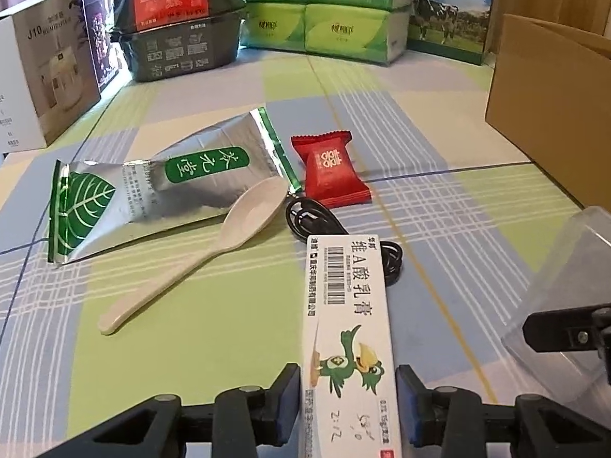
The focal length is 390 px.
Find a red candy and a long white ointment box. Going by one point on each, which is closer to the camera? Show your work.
Red candy: at (329, 170), depth ≈ 27.3 cm
Long white ointment box: at (347, 322), depth ≈ 15.8 cm
Comparison: 15.8 < 27.3
Answer: long white ointment box
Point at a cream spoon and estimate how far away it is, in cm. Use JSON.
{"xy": [203, 255], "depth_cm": 23.1}
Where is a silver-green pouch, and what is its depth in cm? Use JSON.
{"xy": [151, 183], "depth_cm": 23.1}
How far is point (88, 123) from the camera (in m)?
0.371
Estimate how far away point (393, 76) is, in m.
0.459
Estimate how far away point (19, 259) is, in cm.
22.4
